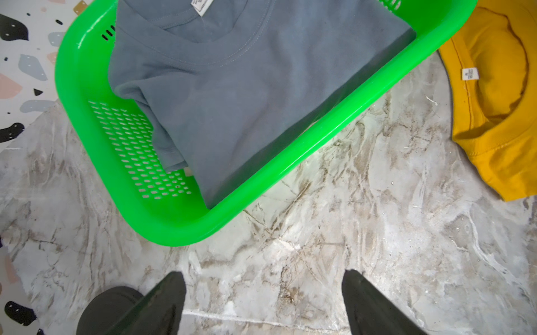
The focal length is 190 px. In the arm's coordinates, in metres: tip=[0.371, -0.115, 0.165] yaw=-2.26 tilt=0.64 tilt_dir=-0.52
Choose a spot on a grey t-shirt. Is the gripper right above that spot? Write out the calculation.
Grey t-shirt: pixel (232, 77)
Where the gripper would land: (281, 234)
Error right in the image ≈ -0.045 m
Error up in the image ≈ 0.162 m
Image right, in the arm's axes = (cos(yaw), sin(yaw)) = (cos(-2.26), sin(-2.26)) = (-0.636, -0.772)
Image up, in the arm's axes = (-sin(yaw), cos(yaw)) = (0.772, -0.636)
Move = error right × image right + error up × image up = -0.045 × (-0.636, -0.772) + 0.162 × (0.772, -0.636) = (0.154, -0.068) m
Target = tip + move = (0.371, -0.115) + (0.154, -0.068) = (0.525, -0.183) m
Length of the move = √(0.154² + (-0.068)²) = 0.168 m
Lined up (within 0.02 m)? 0.168 ≥ 0.02, so no
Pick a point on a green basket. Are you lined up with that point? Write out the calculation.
Green basket: pixel (157, 198)
Where the gripper would land: (281, 234)
Error right in the image ≈ -0.122 m
Error up in the image ≈ 0.042 m
Image right, in the arm's axes = (cos(yaw), sin(yaw)) = (cos(-2.26), sin(-2.26)) = (-0.636, -0.772)
Image up, in the arm's axes = (-sin(yaw), cos(yaw)) = (0.772, -0.636)
Move = error right × image right + error up × image up = -0.122 × (-0.636, -0.772) + 0.042 × (0.772, -0.636) = (0.110, 0.067) m
Target = tip + move = (0.371, -0.115) + (0.110, 0.067) = (0.481, -0.048) m
Length of the move = √(0.110² + 0.067²) = 0.129 m
Lined up (within 0.02 m)? 0.129 ≥ 0.02, so no
